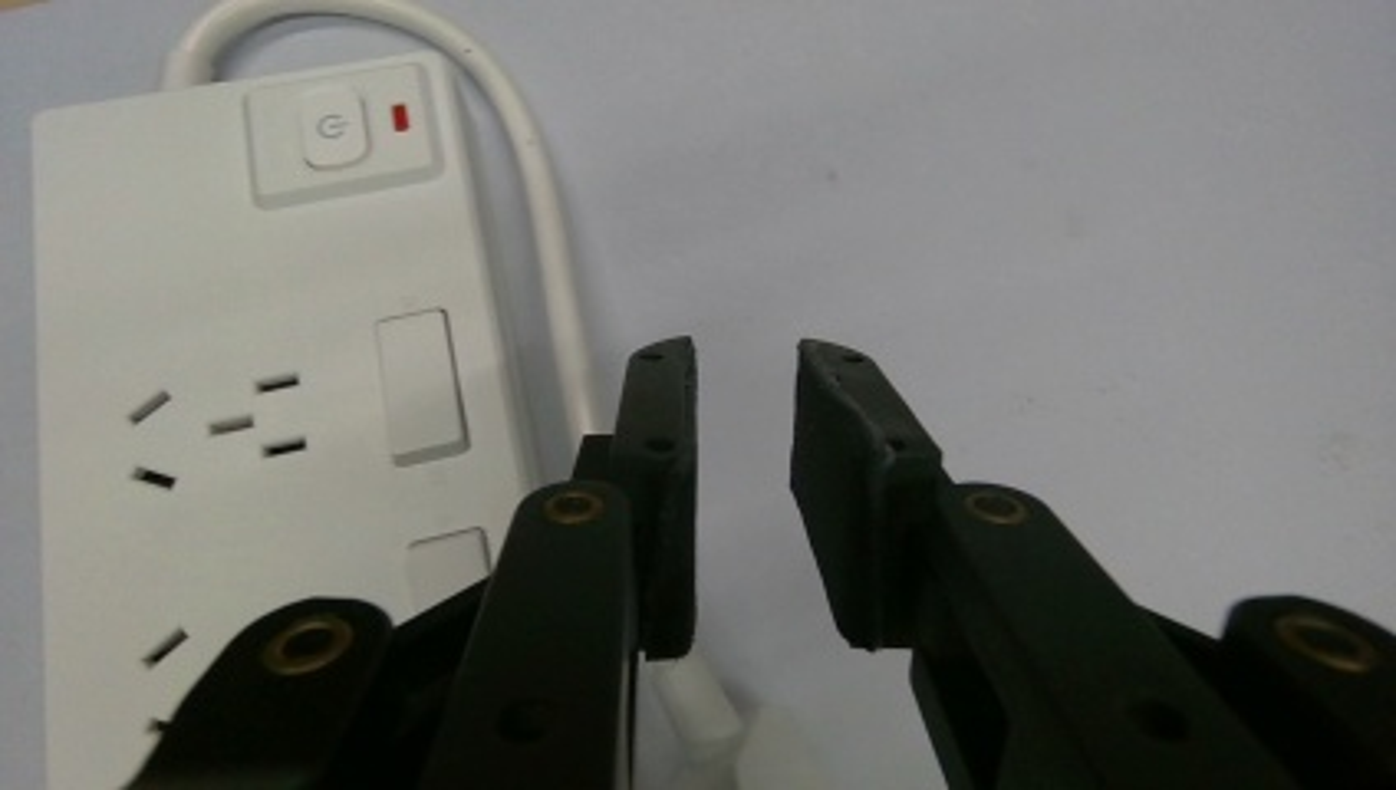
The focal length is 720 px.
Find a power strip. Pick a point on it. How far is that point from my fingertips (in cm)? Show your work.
Where the fingertips would meet: at (762, 408), depth ≈ 11.2 cm
Power strip: at (288, 452), depth ≈ 13.4 cm
Forward = object depth - fingertip depth = 13.4 - 11.2 = 2.2 cm
Right of the fingertips ≈ -8.7 cm
Down from the fingertips ≈ 0.9 cm
Total distance = √(forward² + right² + down²) = √(2.2² + (-8.7)² + 0.9²) = 9.0 cm
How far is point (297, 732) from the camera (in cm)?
5.2
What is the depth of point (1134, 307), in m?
0.180
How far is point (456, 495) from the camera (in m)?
0.134
